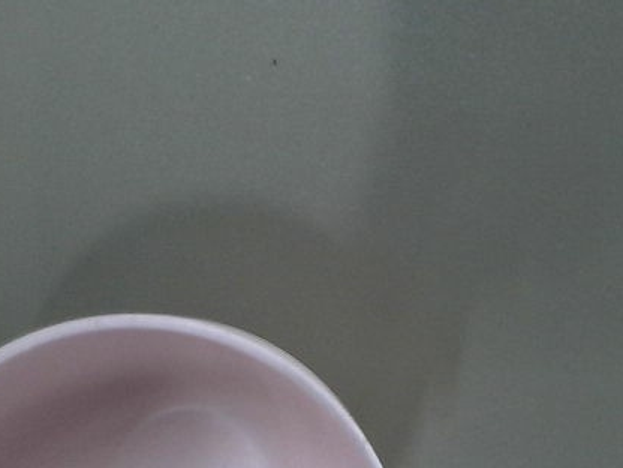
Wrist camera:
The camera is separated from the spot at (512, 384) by 0.200 metres.
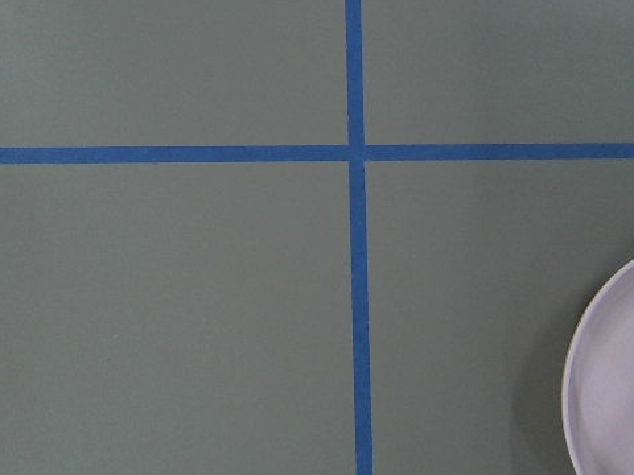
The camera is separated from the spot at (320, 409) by 0.375 metres.
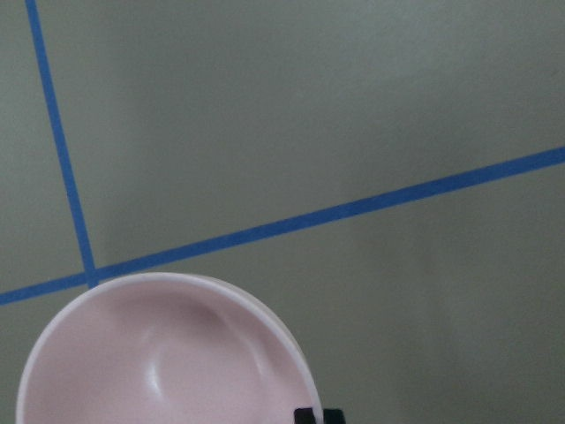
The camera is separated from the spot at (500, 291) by 0.259 metres.
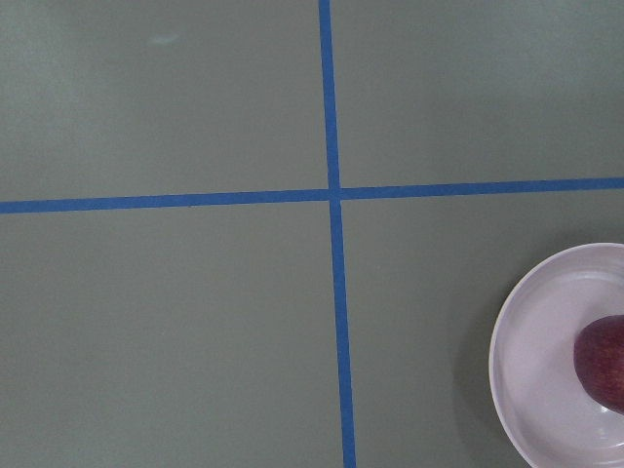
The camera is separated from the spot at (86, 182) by 0.388 metres.
